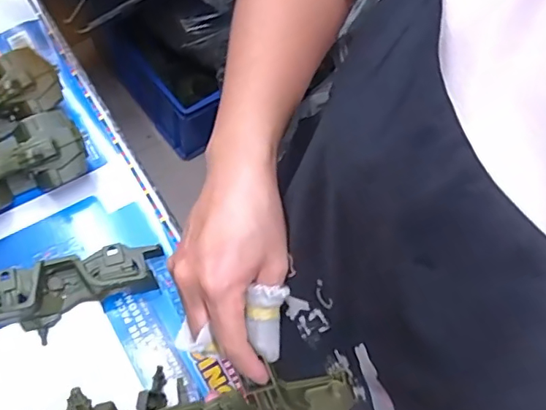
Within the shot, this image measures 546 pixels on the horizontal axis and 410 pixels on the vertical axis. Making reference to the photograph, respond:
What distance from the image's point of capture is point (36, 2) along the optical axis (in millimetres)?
668

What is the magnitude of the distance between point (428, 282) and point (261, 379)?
0.482 feet

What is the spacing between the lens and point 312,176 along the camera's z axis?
0.840ft

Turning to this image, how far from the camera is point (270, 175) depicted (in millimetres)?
292

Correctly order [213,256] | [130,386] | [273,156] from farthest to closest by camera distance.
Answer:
[130,386], [273,156], [213,256]

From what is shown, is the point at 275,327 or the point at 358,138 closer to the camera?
the point at 358,138

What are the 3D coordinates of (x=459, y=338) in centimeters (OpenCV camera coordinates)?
(5.9, 4.5, 17.7)

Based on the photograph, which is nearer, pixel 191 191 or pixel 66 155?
pixel 66 155

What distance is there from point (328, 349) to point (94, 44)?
115.8 centimetres

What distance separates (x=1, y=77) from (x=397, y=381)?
1.698ft

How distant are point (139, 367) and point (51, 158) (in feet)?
0.78

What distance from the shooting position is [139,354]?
0.49 meters

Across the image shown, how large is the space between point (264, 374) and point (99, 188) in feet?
1.16

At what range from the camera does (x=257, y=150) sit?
29.7 centimetres

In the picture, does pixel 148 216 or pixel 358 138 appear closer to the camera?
pixel 358 138

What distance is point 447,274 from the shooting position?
17.7cm

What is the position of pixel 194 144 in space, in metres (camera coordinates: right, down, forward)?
(-0.228, -0.169, 1.388)

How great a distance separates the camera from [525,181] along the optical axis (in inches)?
6.73

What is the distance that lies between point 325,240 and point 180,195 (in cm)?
129.2

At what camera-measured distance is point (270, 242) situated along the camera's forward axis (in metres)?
0.28

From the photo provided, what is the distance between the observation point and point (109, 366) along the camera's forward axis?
706 millimetres

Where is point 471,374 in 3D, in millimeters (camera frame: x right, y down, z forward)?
(63, 56, 175)

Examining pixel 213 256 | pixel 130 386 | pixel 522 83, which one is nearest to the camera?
pixel 522 83
